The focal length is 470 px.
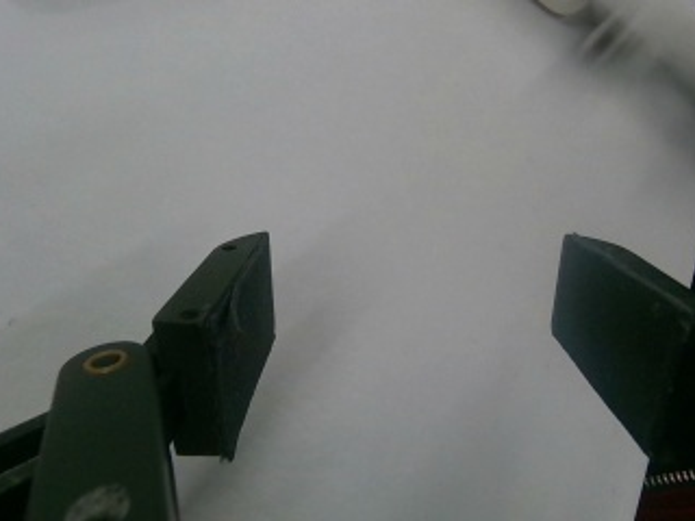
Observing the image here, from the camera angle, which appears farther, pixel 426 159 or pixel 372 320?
pixel 426 159

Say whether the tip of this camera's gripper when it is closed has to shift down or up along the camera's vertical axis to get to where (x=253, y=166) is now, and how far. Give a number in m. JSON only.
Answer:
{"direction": "up", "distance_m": 0.037}

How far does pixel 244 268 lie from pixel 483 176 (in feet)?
0.519

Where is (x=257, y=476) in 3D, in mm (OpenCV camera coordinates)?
(-24, 58, 128)

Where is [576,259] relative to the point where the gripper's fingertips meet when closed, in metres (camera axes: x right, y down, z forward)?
(0.035, -0.002, -0.011)

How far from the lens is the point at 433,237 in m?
0.189

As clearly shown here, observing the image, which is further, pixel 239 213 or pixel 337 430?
pixel 239 213

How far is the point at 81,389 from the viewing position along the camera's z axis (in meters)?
0.065

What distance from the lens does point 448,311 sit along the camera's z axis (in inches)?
6.89

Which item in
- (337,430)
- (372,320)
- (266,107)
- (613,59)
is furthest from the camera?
(613,59)

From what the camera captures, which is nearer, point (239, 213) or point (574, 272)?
point (574, 272)

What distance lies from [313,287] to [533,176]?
0.442ft

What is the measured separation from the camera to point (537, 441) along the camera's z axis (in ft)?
0.531

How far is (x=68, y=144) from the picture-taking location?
15.5cm

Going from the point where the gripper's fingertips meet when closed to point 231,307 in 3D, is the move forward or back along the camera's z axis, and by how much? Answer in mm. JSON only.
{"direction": "back", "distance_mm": 31}

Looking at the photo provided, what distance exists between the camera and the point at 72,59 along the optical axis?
17.1cm

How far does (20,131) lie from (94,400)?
0.128 m

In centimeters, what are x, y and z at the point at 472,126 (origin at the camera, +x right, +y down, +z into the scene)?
(6.2, -6.6, 23.2)

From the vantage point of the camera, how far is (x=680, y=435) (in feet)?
0.238

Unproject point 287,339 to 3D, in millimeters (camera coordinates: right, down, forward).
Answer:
(-19, 25, 149)

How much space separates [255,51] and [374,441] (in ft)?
0.541

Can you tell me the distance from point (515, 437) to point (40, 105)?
195 mm

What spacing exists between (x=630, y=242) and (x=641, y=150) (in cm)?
8.1

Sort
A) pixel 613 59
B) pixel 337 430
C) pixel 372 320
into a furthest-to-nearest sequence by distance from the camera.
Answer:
pixel 613 59 → pixel 372 320 → pixel 337 430

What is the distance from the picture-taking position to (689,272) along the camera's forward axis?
0.238 metres

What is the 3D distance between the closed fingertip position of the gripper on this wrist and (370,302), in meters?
0.056

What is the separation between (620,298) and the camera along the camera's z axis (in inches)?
3.29
